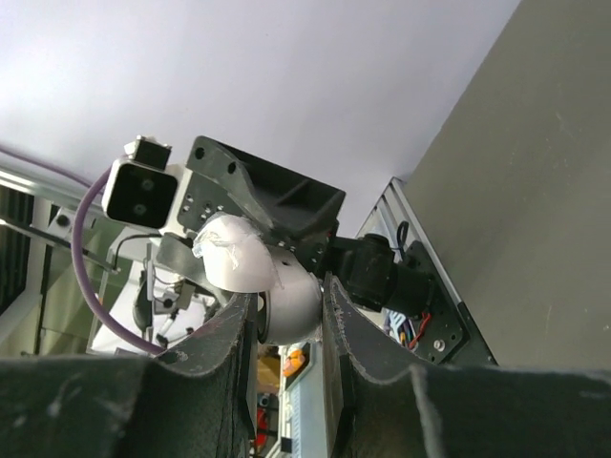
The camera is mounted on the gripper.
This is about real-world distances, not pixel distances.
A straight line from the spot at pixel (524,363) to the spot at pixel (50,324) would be 193.1 inches long.
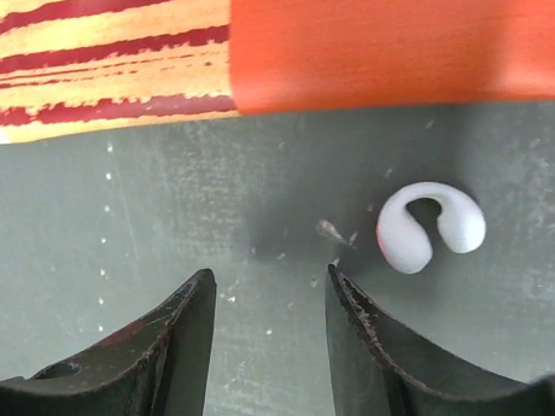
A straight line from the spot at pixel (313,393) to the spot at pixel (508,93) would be 4.9 inches long.
